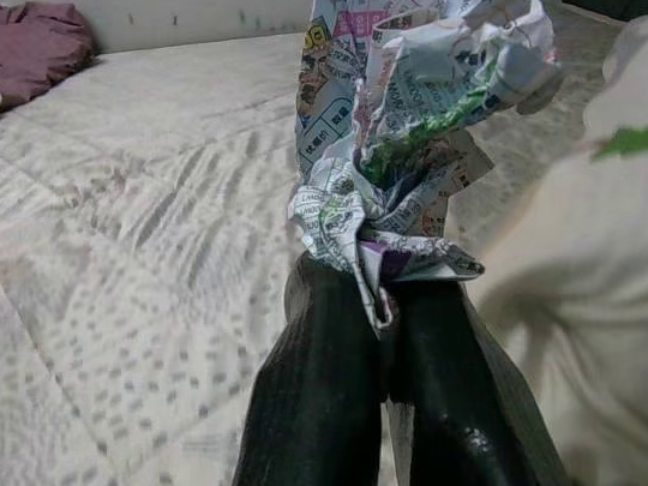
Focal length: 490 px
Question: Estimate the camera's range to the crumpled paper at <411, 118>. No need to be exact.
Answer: 8 cm.

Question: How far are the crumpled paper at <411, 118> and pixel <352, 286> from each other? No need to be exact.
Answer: 3 cm.

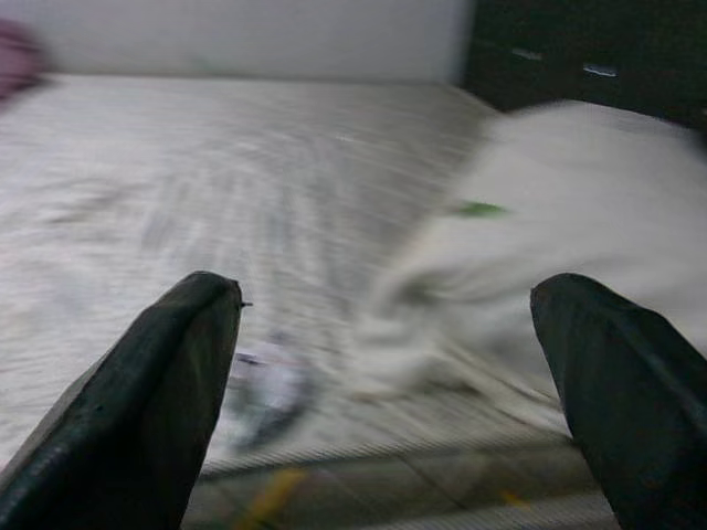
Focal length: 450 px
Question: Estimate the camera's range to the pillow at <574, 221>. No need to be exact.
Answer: 38 cm.

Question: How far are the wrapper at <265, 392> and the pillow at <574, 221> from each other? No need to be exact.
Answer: 30 cm.

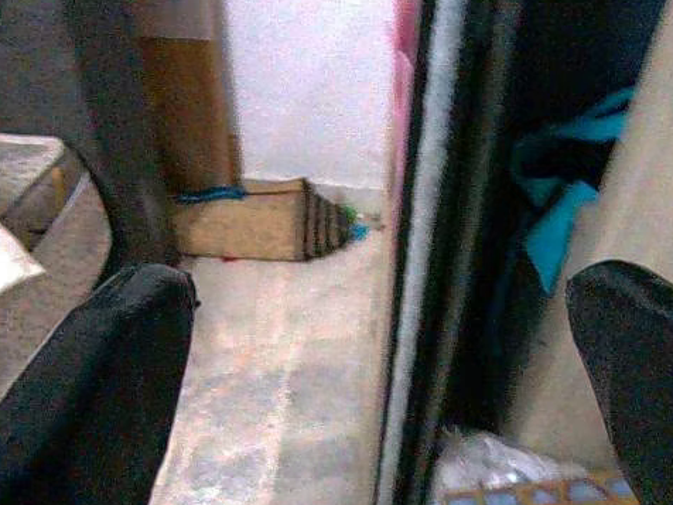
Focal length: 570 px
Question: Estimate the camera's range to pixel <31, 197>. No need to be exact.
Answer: 80 cm.

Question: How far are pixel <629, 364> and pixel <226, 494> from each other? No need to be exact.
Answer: 91 cm.

